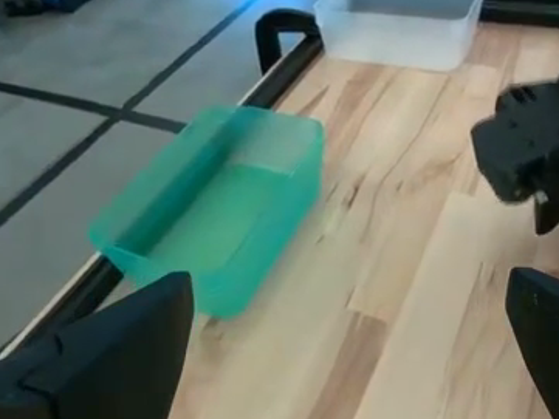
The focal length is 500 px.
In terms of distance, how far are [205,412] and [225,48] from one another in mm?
2367

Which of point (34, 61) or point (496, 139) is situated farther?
point (34, 61)

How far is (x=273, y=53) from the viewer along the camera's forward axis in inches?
26.99

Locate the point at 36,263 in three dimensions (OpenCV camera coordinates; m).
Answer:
(-0.792, 0.177, 1.671)

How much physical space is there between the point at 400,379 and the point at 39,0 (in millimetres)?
3633

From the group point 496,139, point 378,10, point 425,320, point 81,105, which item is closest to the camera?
point 496,139

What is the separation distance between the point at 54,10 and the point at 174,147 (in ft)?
10.880

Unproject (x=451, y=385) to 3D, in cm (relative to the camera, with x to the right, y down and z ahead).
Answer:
(11.2, 11.5, 32.2)

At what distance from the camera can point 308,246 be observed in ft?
1.396

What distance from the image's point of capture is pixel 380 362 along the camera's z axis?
0.343 meters

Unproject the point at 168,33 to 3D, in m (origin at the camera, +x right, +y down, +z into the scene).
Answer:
(-0.601, -0.958, 2.737)

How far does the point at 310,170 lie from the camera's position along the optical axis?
0.431m

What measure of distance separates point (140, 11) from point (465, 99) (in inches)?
113.33

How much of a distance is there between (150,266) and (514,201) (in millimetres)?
245

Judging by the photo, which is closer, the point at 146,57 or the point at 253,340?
the point at 253,340

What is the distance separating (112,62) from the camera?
8.541ft

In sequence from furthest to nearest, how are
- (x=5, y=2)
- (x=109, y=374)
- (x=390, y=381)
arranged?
(x=5, y=2)
(x=390, y=381)
(x=109, y=374)

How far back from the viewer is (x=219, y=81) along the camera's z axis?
7.520 ft

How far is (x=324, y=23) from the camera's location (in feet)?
2.007

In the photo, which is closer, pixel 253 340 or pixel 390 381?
pixel 390 381

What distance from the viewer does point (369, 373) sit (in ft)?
1.112

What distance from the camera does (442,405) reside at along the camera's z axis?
0.315 metres

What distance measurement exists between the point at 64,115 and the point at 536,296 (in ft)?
8.155
